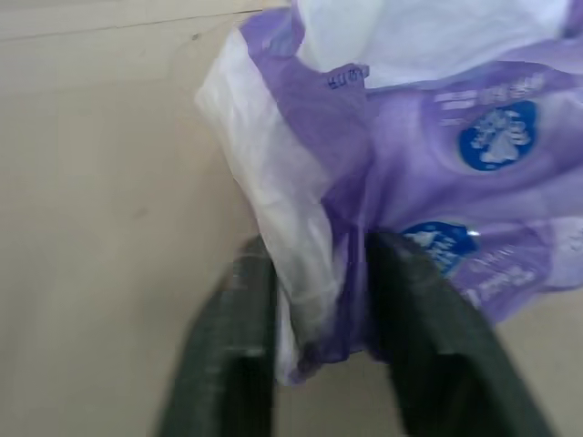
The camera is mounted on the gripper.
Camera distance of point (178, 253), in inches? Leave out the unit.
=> 4.1
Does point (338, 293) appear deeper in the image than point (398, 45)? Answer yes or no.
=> no
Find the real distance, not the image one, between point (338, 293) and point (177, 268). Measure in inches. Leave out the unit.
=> 2.0
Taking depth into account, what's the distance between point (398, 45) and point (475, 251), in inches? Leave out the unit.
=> 2.5
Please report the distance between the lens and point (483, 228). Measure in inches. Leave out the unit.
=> 3.8
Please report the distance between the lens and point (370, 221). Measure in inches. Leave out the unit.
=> 3.5
